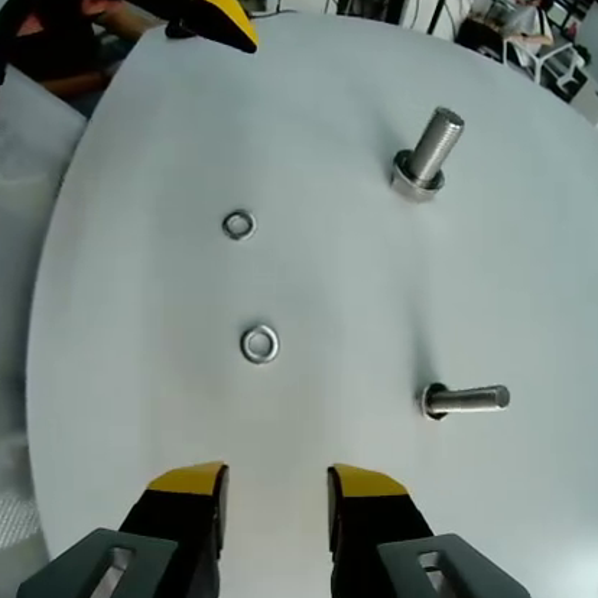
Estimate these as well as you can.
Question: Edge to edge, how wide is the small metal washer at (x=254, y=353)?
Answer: Roughly 1.9 cm.

